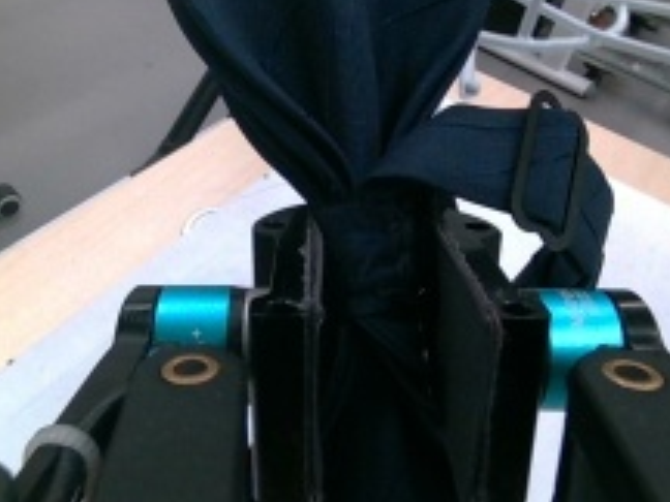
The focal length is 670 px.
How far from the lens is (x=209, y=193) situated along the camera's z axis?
1.492 ft

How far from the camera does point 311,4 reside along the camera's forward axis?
0.261ft

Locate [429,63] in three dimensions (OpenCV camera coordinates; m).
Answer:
(0.012, -0.024, 0.085)

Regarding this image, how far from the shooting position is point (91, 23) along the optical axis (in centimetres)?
179.6

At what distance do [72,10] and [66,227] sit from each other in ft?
5.46

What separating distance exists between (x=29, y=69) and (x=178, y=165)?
4.388 feet

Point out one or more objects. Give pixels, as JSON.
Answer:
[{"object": "dark blue bow tie", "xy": [345, 48]}]

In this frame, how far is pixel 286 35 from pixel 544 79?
2107 mm

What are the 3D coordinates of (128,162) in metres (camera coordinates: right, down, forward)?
(-0.443, -0.190, 1.413)

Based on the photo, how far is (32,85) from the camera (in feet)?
5.07

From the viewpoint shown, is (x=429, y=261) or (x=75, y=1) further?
(x=75, y=1)

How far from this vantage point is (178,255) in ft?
1.25

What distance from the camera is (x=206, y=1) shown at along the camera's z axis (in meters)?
0.08

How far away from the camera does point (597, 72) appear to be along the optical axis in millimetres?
2149

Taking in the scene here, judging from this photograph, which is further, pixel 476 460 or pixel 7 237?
pixel 7 237

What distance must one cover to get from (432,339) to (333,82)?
3.5cm

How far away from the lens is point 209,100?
56.53 inches

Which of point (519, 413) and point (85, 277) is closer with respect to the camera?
point (519, 413)
